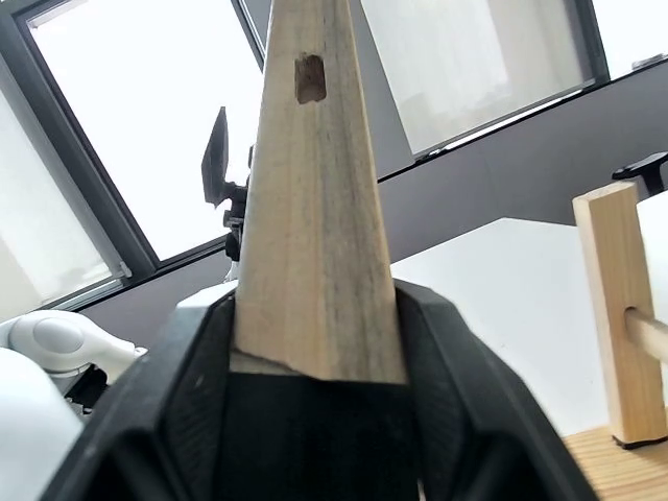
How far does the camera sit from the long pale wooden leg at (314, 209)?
Somewhere near 94 mm.
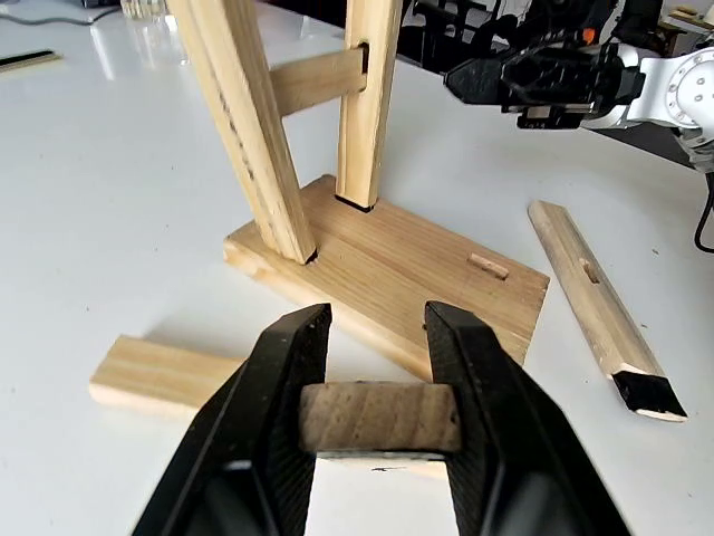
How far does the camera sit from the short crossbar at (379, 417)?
Somewhere near 66 mm.
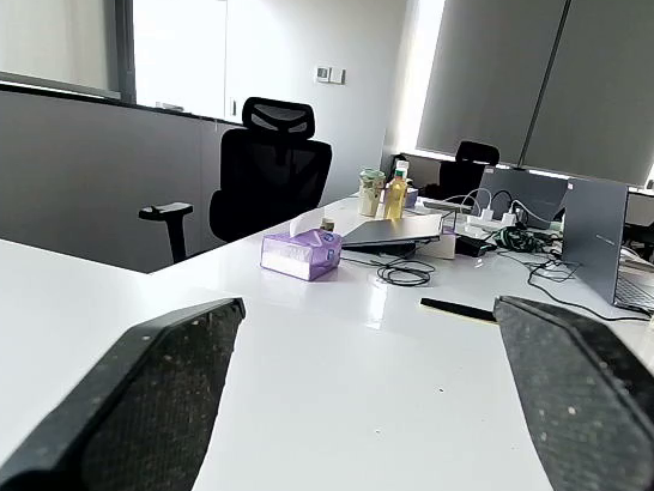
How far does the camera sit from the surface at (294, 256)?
Somewhere near 591 mm.
